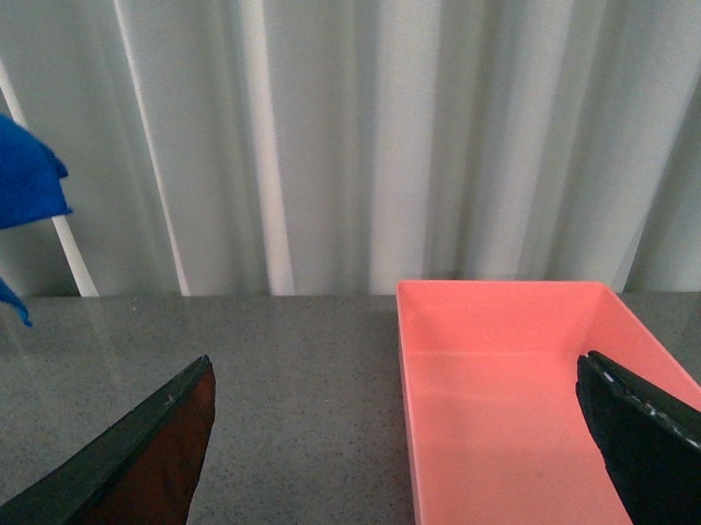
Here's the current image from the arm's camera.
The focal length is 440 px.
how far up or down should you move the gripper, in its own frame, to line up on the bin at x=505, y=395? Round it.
Down 0.30 meters.
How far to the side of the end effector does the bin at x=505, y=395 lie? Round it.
Right 0.17 meters.
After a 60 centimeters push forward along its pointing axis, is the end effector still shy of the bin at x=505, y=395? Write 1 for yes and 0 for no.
0
